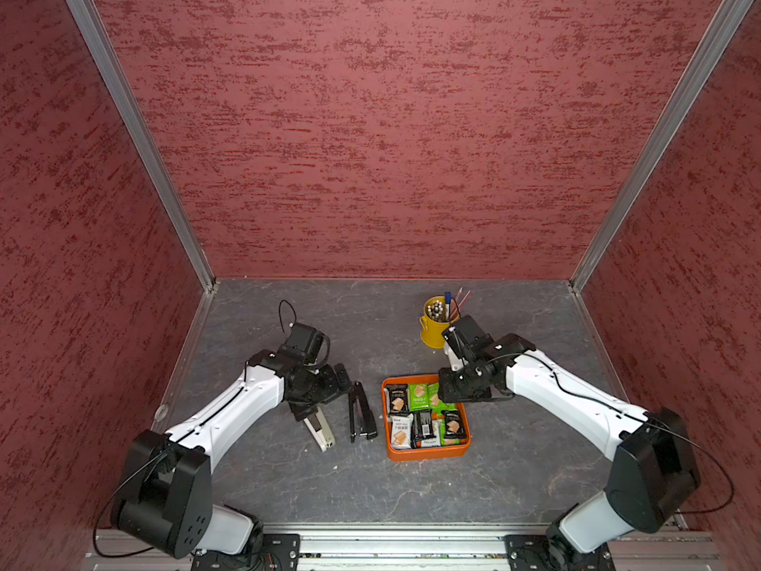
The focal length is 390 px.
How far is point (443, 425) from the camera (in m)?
0.909
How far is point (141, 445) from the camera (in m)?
0.440
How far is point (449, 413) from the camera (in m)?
0.923
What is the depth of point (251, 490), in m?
0.835
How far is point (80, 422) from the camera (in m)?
0.735
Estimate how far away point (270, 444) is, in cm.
90.0
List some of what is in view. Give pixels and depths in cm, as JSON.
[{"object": "black stapler", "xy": [362, 424], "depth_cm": 90.8}]
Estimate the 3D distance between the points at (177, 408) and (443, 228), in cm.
85.9
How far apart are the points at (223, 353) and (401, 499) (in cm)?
60.2
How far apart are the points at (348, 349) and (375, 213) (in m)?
0.386
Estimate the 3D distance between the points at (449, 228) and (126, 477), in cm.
94.8
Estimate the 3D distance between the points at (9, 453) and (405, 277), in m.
1.009
